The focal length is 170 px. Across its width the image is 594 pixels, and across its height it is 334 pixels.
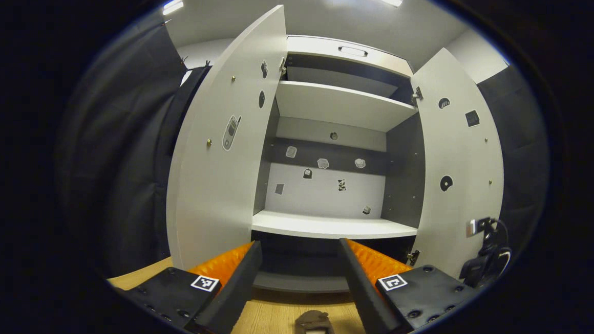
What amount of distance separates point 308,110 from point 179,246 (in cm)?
65.9

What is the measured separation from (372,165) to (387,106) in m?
0.310

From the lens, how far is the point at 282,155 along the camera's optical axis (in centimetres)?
68.9

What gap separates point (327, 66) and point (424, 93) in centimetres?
39.6

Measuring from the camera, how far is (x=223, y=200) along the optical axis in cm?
21.8

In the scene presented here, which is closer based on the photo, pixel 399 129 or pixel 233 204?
pixel 233 204

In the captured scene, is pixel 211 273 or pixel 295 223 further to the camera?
pixel 295 223

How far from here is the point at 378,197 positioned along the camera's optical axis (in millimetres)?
674

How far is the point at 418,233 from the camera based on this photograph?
1.235 ft

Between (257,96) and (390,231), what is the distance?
0.541m

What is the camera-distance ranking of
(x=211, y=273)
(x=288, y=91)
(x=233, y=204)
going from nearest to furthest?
(x=211, y=273)
(x=233, y=204)
(x=288, y=91)

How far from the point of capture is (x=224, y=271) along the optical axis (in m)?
0.087

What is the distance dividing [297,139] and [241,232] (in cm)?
50.2

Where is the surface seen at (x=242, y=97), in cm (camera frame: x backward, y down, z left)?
(-23.3, -12.7, 8.8)

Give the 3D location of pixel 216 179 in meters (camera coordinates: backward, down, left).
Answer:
(-0.196, 0.018, 0.105)

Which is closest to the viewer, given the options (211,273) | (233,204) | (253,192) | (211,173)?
(211,273)

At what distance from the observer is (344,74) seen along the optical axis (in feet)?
1.896

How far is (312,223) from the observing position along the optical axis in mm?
496

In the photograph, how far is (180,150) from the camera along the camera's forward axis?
0.122m

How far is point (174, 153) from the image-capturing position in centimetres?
12.1

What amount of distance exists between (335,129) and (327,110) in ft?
0.388

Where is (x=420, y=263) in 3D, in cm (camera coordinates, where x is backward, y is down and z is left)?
(-30.2, 33.1, -37.1)

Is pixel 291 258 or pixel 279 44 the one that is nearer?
pixel 279 44
